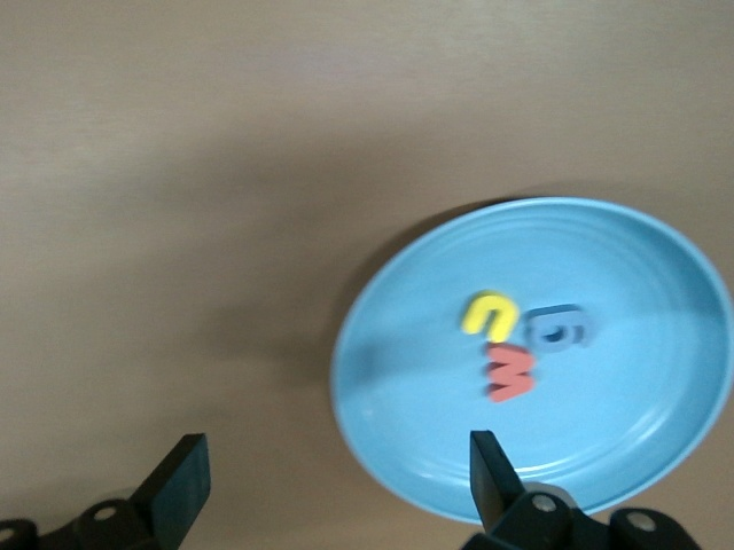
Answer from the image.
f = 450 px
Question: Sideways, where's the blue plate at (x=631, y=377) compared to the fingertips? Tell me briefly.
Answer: It comes to 154 mm to the right.

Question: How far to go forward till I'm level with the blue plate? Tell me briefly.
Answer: Roughly 75 mm ahead of the tips.

